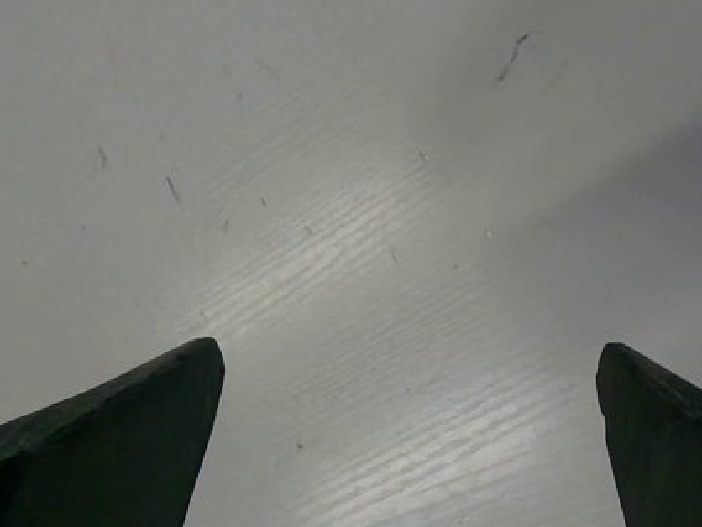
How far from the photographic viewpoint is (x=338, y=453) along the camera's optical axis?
280 millimetres

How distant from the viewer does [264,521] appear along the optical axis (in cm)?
30.0

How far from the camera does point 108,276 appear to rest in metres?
0.308

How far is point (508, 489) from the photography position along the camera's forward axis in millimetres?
254

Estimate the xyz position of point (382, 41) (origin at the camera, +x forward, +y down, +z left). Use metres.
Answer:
(0.243, -0.081, -0.012)

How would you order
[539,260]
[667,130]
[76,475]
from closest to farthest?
[76,475]
[667,130]
[539,260]

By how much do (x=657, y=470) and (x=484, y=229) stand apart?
0.144 meters

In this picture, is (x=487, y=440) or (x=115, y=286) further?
(x=115, y=286)

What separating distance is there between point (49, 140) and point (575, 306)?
0.236 metres

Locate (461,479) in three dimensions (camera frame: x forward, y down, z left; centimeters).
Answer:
(26.1, 8.7, -4.4)

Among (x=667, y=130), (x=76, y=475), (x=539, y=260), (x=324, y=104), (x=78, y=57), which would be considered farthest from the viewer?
(x=78, y=57)

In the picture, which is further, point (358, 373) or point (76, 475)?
point (358, 373)

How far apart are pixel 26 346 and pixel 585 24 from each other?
0.289 m

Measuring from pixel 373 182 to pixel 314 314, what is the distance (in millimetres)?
60

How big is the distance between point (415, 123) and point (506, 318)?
0.262 ft

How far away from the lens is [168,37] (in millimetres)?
276

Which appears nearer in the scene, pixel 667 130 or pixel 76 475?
pixel 76 475

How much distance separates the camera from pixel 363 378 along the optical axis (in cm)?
27.0

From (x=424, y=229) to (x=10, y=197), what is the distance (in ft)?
0.646

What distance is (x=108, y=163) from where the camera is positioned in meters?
0.298

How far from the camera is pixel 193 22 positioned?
0.887 feet

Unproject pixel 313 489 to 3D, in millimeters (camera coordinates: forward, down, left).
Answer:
(288, 98, 16)

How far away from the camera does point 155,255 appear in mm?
297
